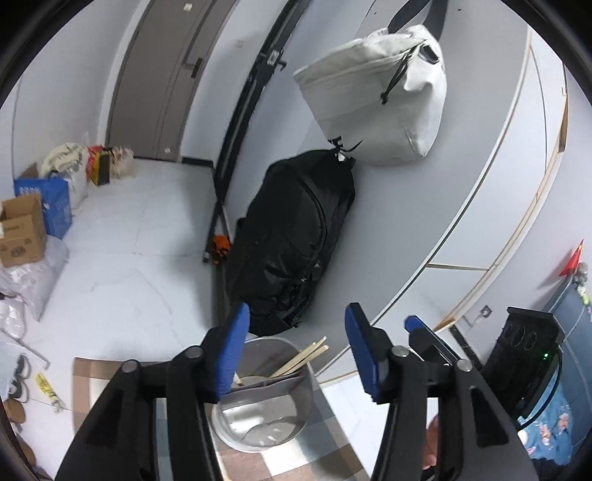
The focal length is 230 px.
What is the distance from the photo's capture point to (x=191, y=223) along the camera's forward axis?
1260 mm

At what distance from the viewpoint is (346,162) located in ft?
1.401

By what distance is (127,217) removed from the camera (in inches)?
41.63

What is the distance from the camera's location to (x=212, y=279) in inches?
39.46

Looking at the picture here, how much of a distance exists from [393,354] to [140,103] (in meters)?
2.360

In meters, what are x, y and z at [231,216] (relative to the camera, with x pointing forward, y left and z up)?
(1.241, 0.357, 0.204)

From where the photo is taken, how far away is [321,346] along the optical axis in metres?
0.234

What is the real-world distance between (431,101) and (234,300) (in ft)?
1.936

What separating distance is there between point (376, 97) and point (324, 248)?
28.1cm

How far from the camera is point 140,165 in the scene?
1.571 metres

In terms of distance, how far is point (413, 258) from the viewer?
13.25 inches

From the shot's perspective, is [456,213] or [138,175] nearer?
[456,213]

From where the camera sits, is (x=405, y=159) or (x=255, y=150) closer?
(x=405, y=159)

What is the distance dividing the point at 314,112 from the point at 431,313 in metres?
0.669

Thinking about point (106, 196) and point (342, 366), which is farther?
point (106, 196)

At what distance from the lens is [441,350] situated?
0.125 meters

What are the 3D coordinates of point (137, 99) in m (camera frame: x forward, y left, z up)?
(1.319, 1.406, 1.365)
